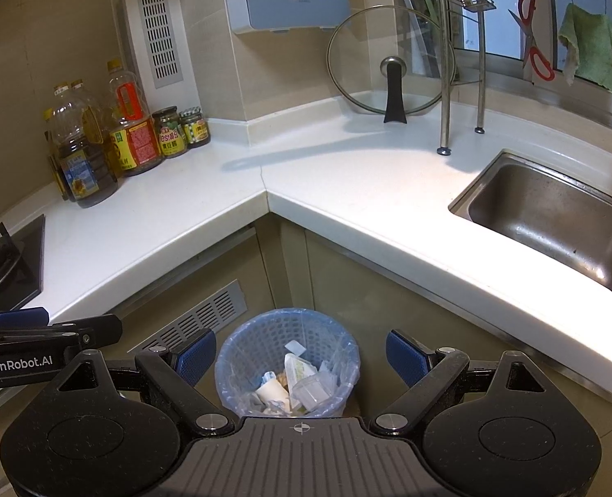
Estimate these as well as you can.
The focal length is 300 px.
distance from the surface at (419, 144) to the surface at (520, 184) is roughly 252 mm
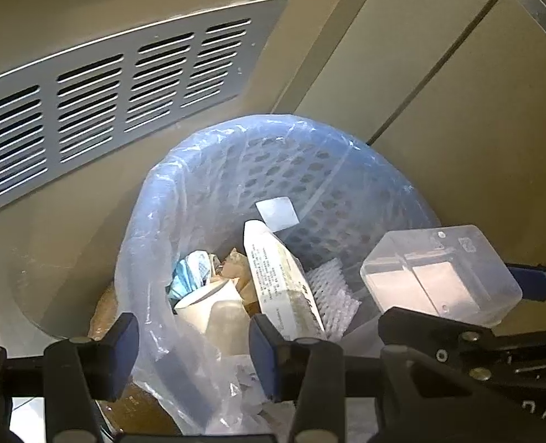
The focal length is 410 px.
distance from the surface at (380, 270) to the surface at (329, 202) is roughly 155 mm
